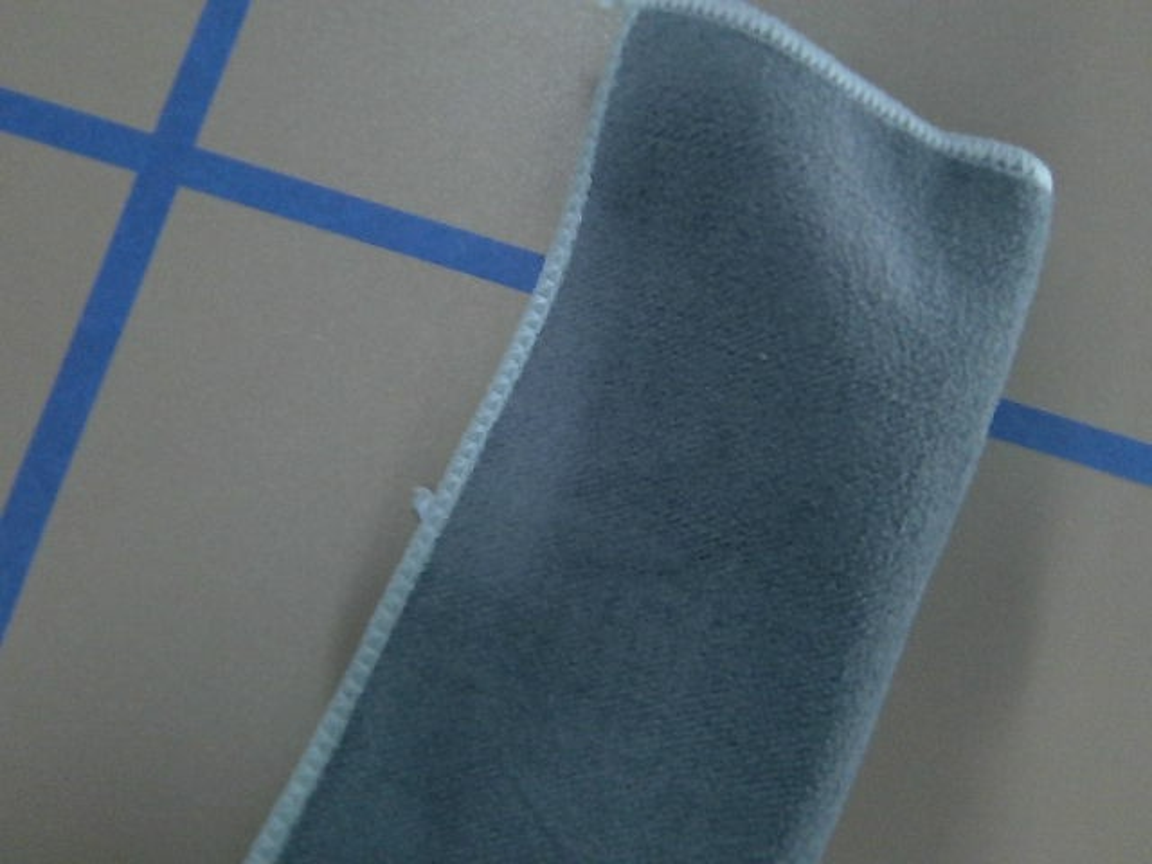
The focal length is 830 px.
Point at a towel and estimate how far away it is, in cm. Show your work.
Location: (625, 657)
Endpoints: (472, 422), (912, 620)
Size in pixels = sqrt((912 - 472)^2 + (620 - 422)^2) = 482 px
Real size: about 10.7 cm
Distance from the camera = focal length * real size / size in pixels = 830 * 10.7 / 482 = 18.4 cm
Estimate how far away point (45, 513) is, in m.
0.184
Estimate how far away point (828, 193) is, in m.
0.183
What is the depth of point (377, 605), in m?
0.187
